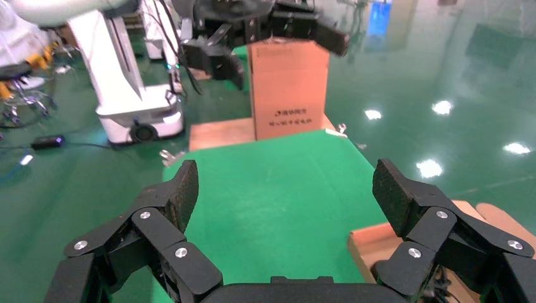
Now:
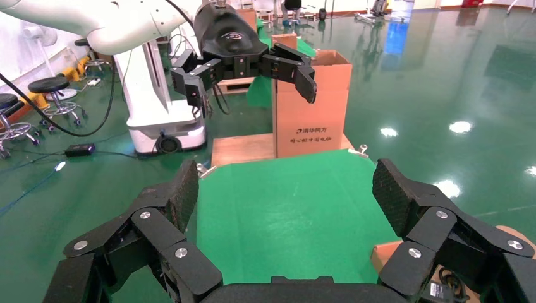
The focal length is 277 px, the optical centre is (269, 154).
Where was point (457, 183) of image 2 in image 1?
[440, 162]
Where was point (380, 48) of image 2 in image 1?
[363, 29]
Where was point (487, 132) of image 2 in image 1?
[468, 111]
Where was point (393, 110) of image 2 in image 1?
[375, 91]
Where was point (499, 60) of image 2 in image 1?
[479, 39]
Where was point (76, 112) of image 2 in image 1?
[43, 102]
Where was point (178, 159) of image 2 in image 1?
[156, 148]
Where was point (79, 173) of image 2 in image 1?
[48, 166]
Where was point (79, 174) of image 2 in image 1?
[48, 168]
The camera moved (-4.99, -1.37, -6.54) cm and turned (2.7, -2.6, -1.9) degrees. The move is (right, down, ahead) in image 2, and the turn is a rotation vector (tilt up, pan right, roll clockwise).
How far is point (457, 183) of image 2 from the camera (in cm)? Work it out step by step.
Same point in image 1: (440, 162)
Lens distortion: small
Corrected for the turn = (440, 162) rotated by (-2.7, 2.6, 1.9) degrees = (458, 182)
Disparity in x = 458 - 457 = 1 px, too small to triangulate
Depth ≈ 169.1 cm
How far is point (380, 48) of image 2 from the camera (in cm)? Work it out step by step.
Same point in image 1: (363, 29)
Lens distortion: small
Corrected for the turn = (363, 29) rotated by (-2.7, 2.6, 1.9) degrees = (379, 46)
Disparity in y = 46 - 48 = -2 px, too small to triangulate
Depth ≈ 404.1 cm
